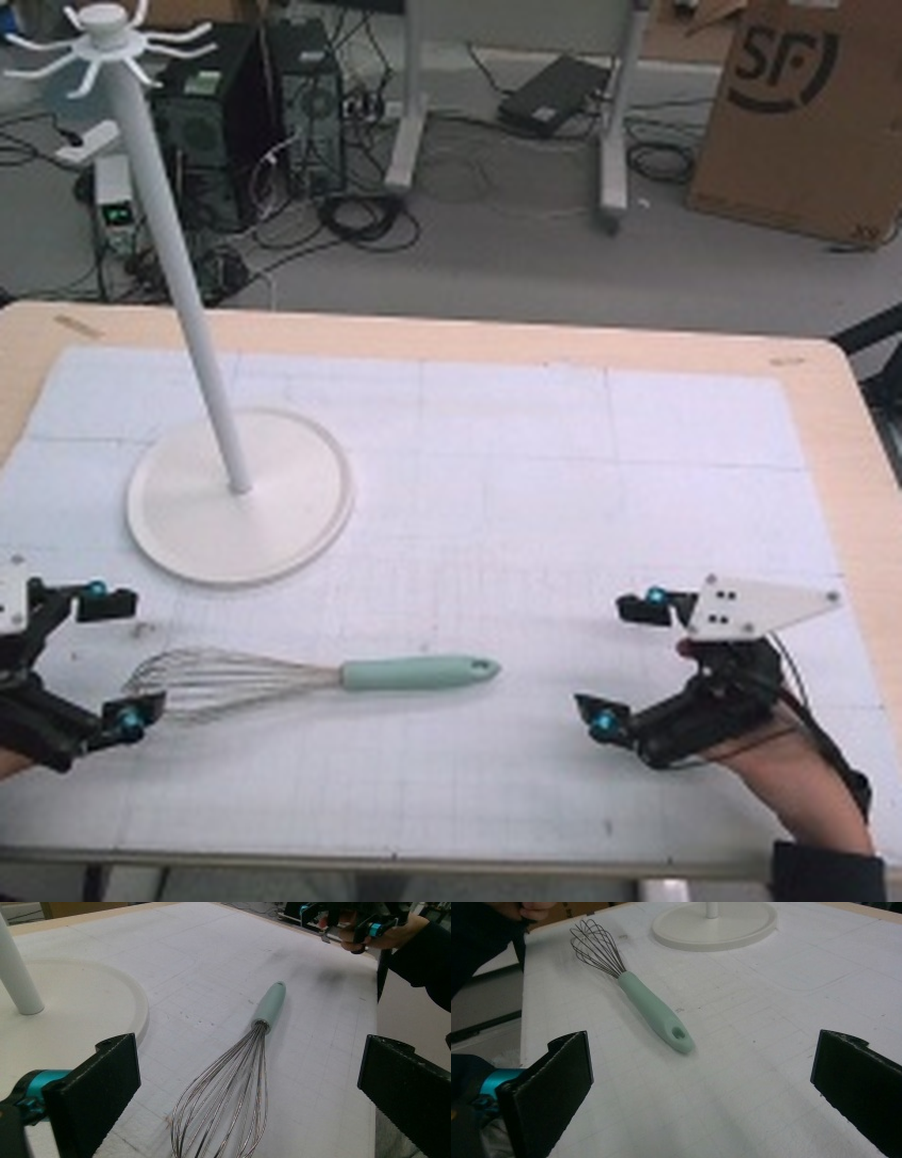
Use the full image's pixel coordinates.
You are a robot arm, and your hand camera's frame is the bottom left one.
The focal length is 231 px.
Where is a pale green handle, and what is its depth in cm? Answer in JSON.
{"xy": [269, 1005], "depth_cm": 26.1}
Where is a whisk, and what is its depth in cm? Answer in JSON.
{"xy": [233, 1084], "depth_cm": 20.0}
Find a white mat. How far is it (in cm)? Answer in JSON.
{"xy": [212, 966], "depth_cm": 36.9}
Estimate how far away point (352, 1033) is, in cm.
29.1
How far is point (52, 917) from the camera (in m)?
1.551
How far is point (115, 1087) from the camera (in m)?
0.079
